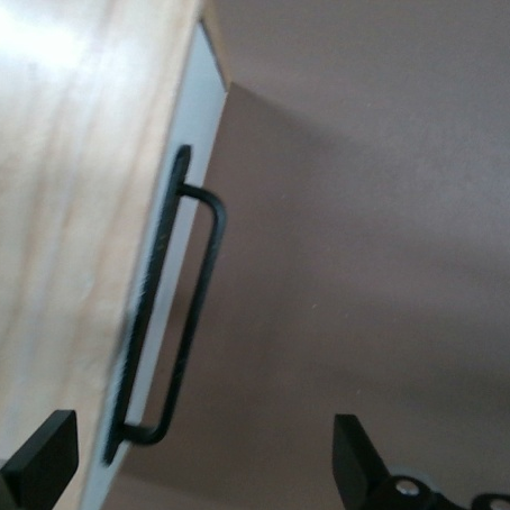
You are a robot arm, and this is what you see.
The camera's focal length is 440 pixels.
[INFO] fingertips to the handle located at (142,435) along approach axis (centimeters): 8.4
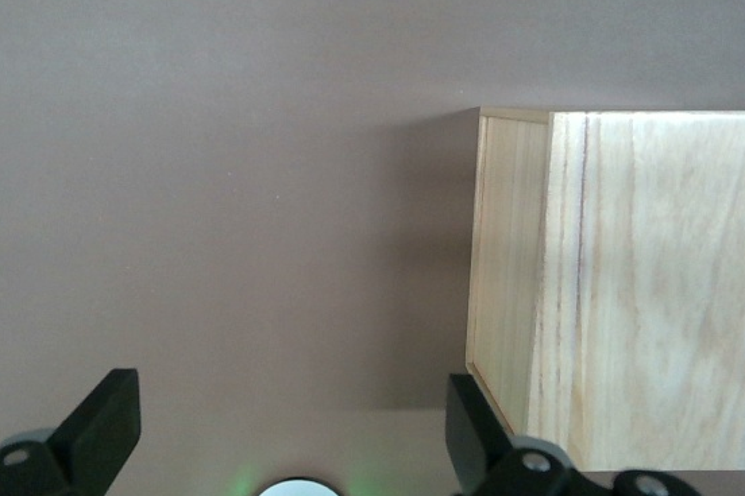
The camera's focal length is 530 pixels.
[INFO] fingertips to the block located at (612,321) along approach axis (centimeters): 30.1
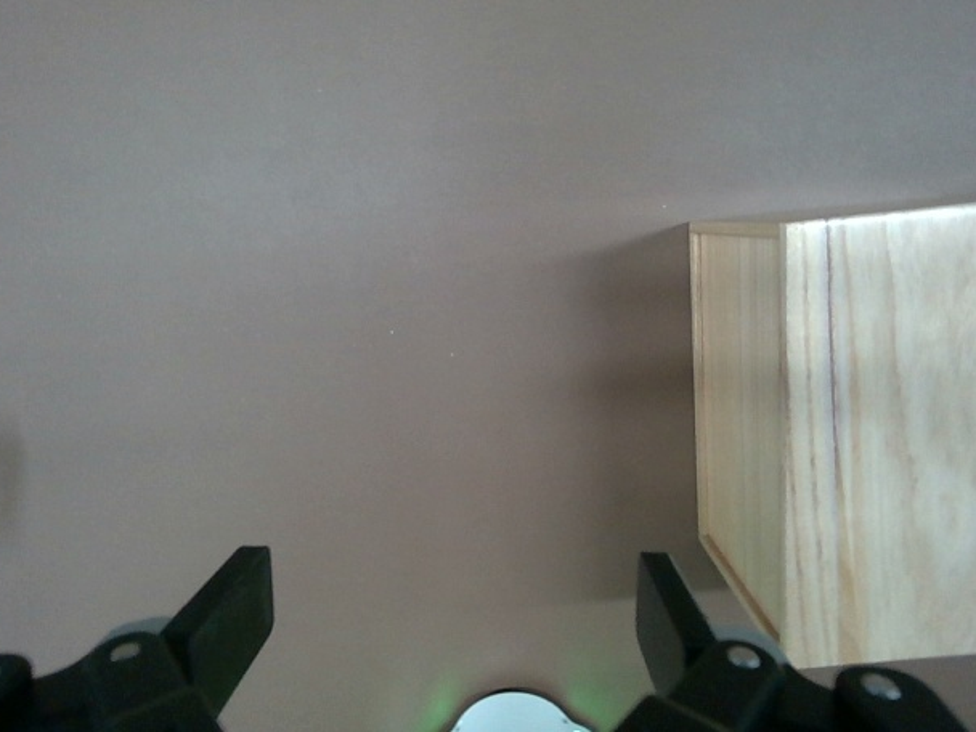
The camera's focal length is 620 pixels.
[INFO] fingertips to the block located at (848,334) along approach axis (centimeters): 26.8
